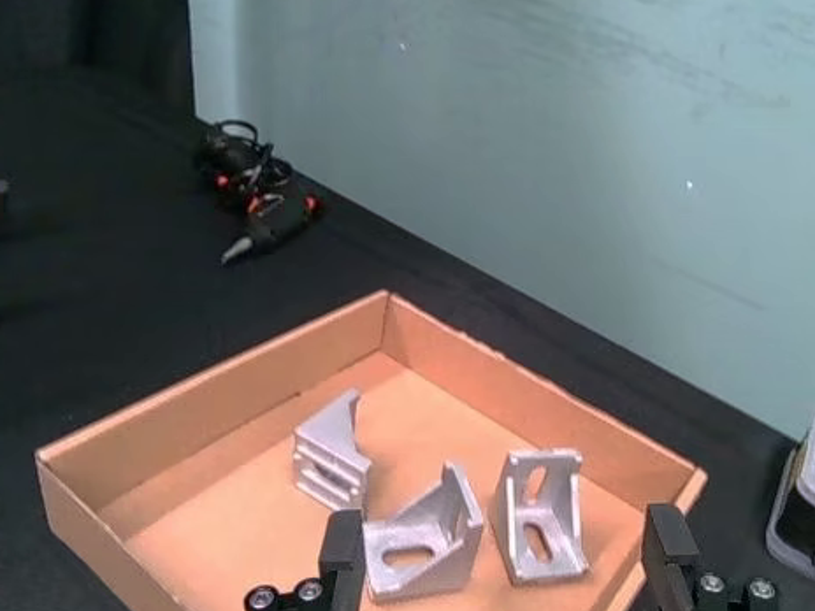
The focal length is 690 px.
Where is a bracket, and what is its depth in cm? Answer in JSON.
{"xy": [545, 517], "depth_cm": 32.1}
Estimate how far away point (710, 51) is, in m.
0.634
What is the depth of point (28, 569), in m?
0.259
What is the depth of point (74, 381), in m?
0.348
